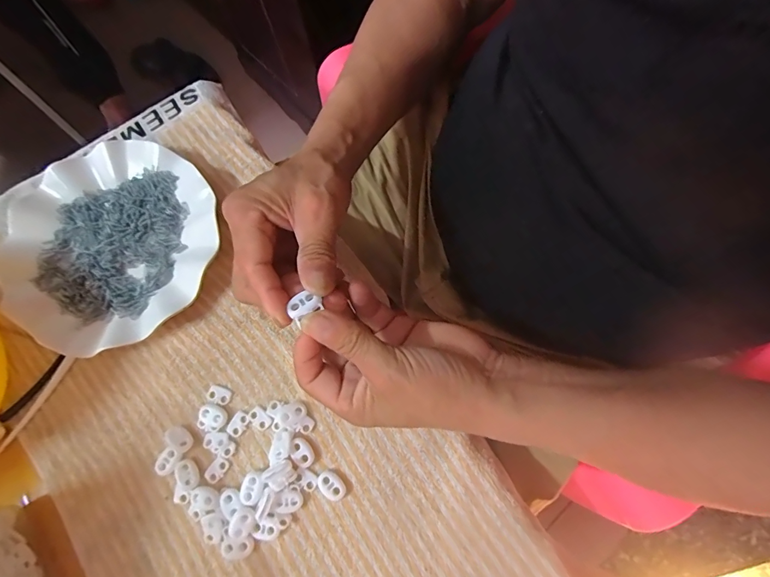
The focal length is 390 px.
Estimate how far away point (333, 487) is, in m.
0.29
